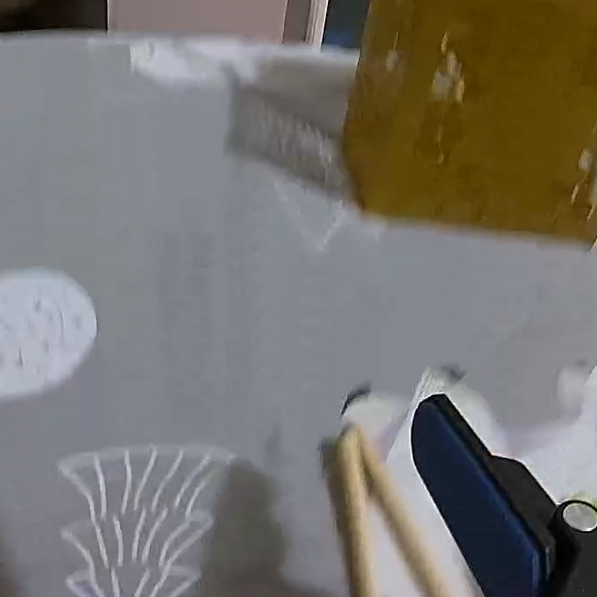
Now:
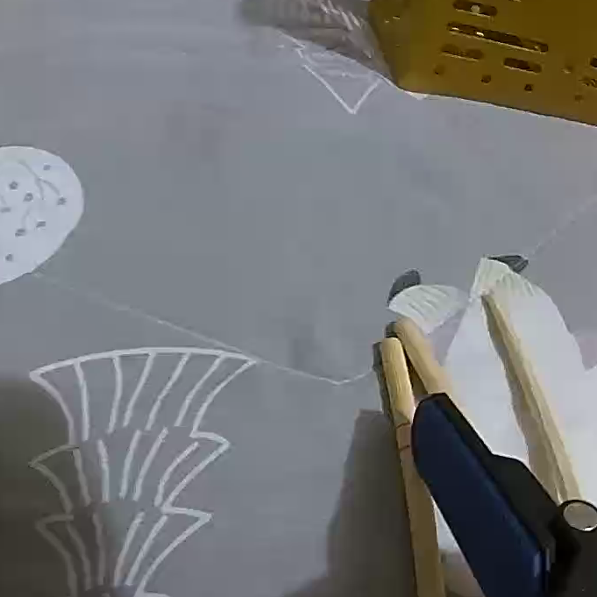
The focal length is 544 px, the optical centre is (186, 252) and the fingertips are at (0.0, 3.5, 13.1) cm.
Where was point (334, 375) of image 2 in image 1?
[297, 471]
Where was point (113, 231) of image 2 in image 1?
[121, 350]
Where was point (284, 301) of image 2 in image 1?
[257, 408]
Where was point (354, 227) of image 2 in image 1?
[318, 347]
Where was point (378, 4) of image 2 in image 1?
[349, 134]
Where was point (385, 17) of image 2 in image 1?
[354, 147]
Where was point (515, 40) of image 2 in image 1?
[468, 170]
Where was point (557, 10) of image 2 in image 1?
[509, 139]
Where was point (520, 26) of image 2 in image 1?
[474, 157]
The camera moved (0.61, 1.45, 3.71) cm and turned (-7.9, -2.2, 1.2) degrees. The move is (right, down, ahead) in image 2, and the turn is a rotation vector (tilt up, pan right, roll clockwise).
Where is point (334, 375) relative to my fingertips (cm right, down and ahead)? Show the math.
In image 1: (297, 471)
Lens distortion: too large to triangulate
Depth by eye ≈ 12.7 cm
Right of the camera ≈ 3.6 cm
Down from the camera ≈ 3.0 cm
Offset = (right, down, depth) − fingertips = (3.6, 3.0, 12.7) − (0.0, 3.5, 13.1) = (3.6, -0.5, -0.4) cm
Would closing now pinch that exact spot? maybe
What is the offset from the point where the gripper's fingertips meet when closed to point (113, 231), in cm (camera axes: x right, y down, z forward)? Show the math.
In image 1: (121, 350)
Lens distortion: small
With the camera's turn undone = (121, 350) rotated by (7.9, 2.2, -1.2) degrees = (144, 275)
Shift in y = 275 − 231 = 44 px
Pixels from centre = 275 − 252 = 23 px
Depth = (focal length × move down − pixels from centre × move ahead) ÷ shift = (544 × 1.45 − 23 × 3.71) ÷ 44 = (788.8 − 85.33) ÷ 44 = 703.47 ÷ 44 = 16.0 cm
Right of the camera = (x − centre x) × depth ÷ focal length = (113 − 186) × 16.0 ÷ 544 = -2.1 cm
Down from the camera = (y − centre y) × depth ÷ focal length = (231 − 252) × 16.0 ÷ 544 = -0.6 cm
Offset = (right, down, depth) − fingertips = (-2.1, -0.6, 16.0) − (0.0, 3.5, 13.1) = (-2.1, -4.1, 2.9) cm
Would closing now pinch that exact spot? no
